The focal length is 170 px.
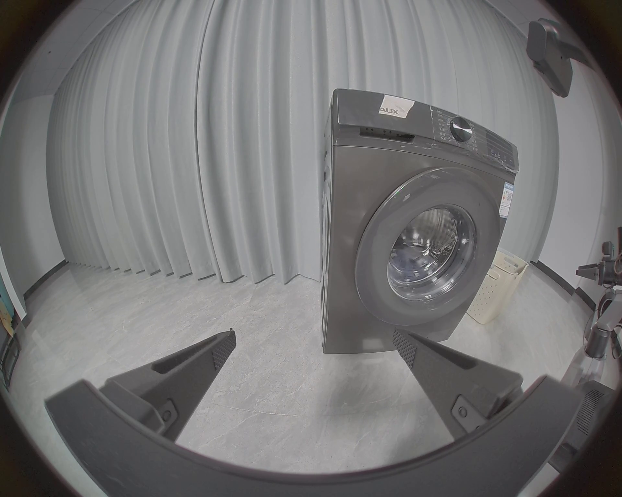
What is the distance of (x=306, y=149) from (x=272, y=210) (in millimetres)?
356

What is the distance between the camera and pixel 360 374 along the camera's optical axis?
21.00 inches

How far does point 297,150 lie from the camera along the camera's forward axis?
765 millimetres

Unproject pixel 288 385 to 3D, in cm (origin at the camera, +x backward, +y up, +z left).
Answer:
(-50.0, -50.4, 7.8)

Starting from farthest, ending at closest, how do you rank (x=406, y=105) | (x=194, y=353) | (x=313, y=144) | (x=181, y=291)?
(x=181, y=291) → (x=313, y=144) → (x=406, y=105) → (x=194, y=353)

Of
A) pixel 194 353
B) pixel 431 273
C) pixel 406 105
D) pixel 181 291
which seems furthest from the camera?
pixel 181 291

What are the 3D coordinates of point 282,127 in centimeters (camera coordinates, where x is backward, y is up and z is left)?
(-70.8, 59.0, 13.5)

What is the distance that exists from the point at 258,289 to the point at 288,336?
0.403 metres

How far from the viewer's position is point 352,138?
0.296m

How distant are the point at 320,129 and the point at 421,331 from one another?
979mm

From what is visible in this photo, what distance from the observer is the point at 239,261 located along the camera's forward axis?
1.058 m

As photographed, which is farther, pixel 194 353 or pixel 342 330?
pixel 342 330

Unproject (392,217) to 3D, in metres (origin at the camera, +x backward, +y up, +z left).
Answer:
(-0.356, 0.069, -0.188)

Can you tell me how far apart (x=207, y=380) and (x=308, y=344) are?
70.2 centimetres

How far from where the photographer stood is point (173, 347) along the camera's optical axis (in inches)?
22.64

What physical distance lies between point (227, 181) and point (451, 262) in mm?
1091

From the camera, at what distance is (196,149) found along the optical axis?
2.260 feet

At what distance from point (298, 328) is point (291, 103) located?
110.6 centimetres

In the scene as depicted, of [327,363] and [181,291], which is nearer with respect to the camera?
[327,363]

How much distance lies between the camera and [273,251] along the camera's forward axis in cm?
99.6

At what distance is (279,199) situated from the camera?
0.831m

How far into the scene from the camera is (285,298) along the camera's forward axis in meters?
0.938

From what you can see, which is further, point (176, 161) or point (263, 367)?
point (176, 161)
